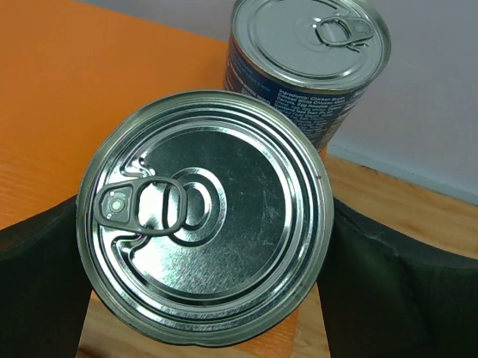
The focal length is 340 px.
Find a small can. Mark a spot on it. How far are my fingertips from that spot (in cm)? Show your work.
Where the fingertips would meet: at (207, 193), depth ≈ 14.9 cm
Small can: at (309, 45), depth ≈ 17.7 cm
Ahead = object depth − fingertip depth = 17.7 − 14.9 = 2.8 cm
Right of the fingertips ≈ 5.3 cm
Down from the fingertips ≈ -7.5 cm
Straight-line distance = √(ahead² + right² + down²) = √(2.8² + 5.3² + (-7.5)²) = 9.6 cm
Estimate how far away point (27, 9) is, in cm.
31.6
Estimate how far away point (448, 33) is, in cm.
42.7
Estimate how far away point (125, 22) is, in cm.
31.9
